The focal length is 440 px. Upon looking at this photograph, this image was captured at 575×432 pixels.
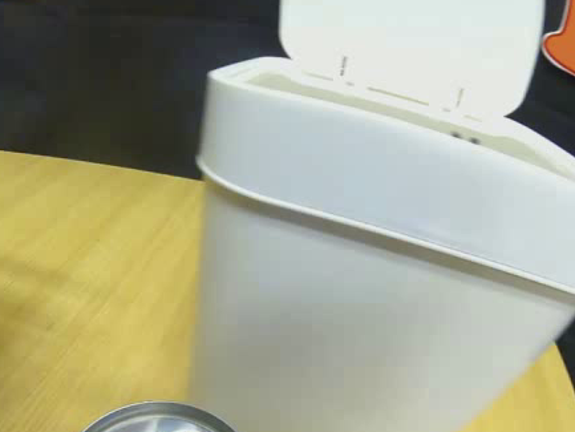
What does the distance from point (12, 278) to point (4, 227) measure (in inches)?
4.09

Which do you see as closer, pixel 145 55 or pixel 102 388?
pixel 102 388

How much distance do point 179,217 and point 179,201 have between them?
4.7 centimetres

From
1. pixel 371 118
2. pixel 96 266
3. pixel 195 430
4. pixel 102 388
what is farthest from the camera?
pixel 96 266

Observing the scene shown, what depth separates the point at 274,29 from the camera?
521 mm

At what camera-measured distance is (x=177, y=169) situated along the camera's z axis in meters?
0.665

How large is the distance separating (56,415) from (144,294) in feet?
0.515

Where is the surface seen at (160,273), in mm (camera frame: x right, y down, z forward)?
(-122, 61, 407)

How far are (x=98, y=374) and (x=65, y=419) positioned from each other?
1.96 inches

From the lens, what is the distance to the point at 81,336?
305mm

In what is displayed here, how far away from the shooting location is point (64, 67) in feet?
1.899

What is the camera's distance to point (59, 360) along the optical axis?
276 millimetres

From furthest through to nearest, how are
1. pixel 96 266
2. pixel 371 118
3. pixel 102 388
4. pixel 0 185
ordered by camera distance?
1. pixel 0 185
2. pixel 96 266
3. pixel 102 388
4. pixel 371 118

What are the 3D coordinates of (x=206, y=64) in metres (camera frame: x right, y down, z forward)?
(-0.093, -0.239, 0.567)

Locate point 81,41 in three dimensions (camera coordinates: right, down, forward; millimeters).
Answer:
(-273, -315, 565)

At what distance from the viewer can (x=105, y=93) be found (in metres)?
0.610

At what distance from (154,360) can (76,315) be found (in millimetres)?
85

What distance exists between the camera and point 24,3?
512 millimetres

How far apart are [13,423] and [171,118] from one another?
515 millimetres

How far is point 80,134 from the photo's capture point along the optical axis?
0.639 meters

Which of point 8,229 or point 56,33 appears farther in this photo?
point 56,33

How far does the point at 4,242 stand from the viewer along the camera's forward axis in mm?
387

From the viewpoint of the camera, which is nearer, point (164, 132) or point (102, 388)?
point (102, 388)
